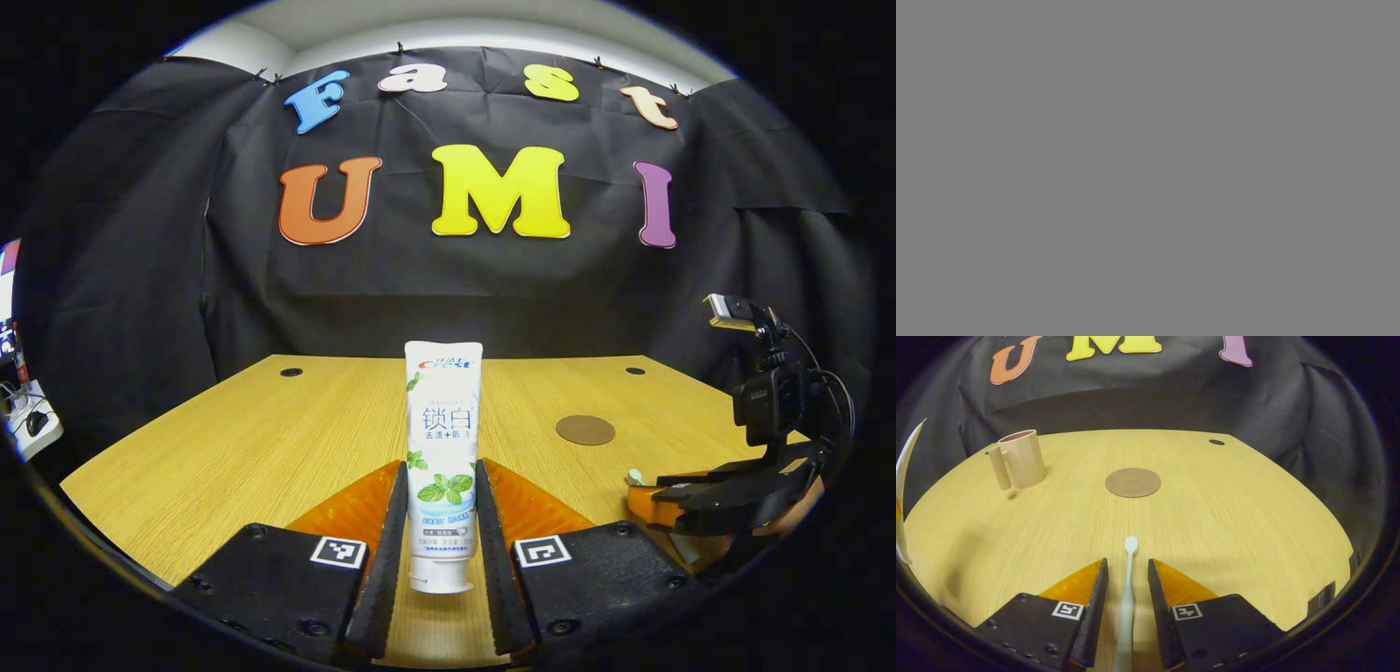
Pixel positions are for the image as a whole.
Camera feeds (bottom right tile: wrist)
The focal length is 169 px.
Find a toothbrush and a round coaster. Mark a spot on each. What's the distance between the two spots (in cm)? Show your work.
Toothbrush: at (1127, 590), depth ≈ 12.8 cm
Round coaster: at (1132, 482), depth ≈ 30.1 cm
Difference in the image plane ≈ 11.8 cm
Depth difference = 30.1 − 12.8 = 17.3 cm
Distance = √(difference in the image plane² + depth difference²) = √(11.8² + 17.3²) = 20.9 cm
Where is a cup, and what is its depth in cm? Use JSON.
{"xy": [1022, 457], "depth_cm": 26.5}
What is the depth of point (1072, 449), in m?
0.463
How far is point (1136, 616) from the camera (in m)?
0.113
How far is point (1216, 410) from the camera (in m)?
0.540
